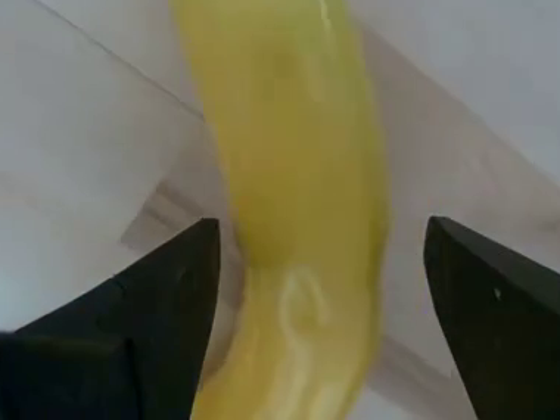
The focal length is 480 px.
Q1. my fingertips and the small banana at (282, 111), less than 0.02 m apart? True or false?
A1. False

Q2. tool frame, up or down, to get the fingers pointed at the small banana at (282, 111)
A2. Up

